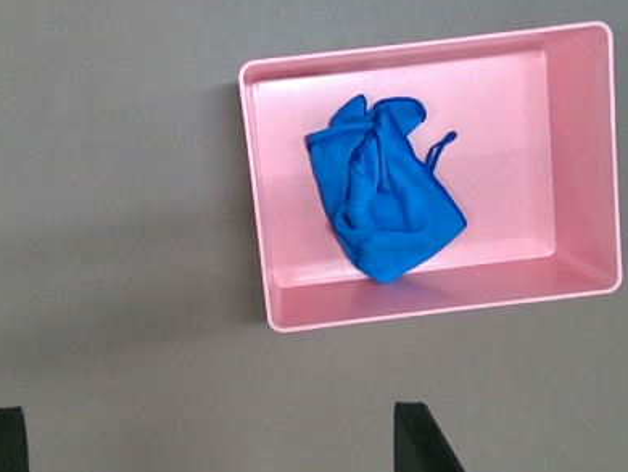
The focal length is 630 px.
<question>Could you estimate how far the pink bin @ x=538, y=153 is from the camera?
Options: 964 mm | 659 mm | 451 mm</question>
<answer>659 mm</answer>
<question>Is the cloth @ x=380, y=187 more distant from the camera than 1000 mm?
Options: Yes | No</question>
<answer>No</answer>
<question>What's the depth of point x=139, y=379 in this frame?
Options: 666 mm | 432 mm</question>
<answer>666 mm</answer>
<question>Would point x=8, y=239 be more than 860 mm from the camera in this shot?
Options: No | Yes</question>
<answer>No</answer>
